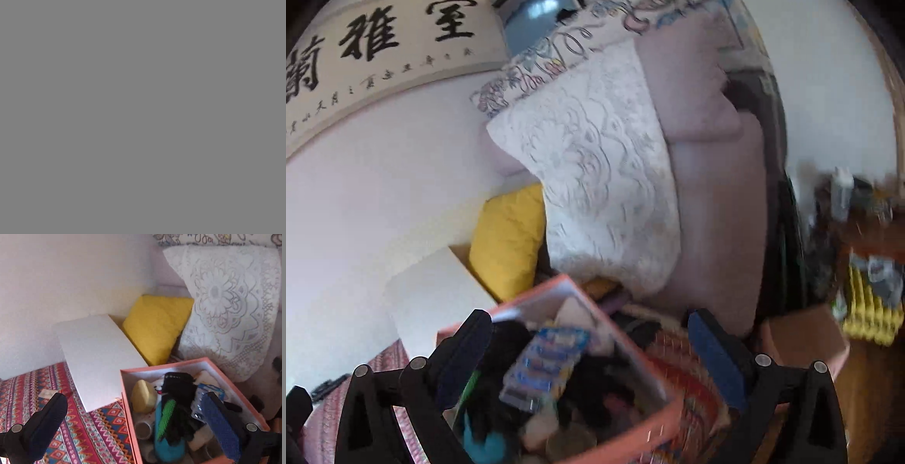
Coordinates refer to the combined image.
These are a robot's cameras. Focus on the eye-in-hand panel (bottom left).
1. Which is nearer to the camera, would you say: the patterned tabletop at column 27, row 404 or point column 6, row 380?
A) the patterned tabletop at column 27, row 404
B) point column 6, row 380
A) the patterned tabletop at column 27, row 404
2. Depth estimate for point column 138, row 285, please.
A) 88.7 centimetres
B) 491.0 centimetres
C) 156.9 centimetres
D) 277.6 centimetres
A) 88.7 centimetres
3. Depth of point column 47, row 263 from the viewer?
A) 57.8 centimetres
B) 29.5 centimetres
A) 57.8 centimetres
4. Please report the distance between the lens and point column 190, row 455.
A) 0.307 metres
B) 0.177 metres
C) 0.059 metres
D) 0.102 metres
A) 0.307 metres
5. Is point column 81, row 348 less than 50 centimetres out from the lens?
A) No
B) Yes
A) No
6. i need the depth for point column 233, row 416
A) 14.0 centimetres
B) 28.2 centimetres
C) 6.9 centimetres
C) 6.9 centimetres
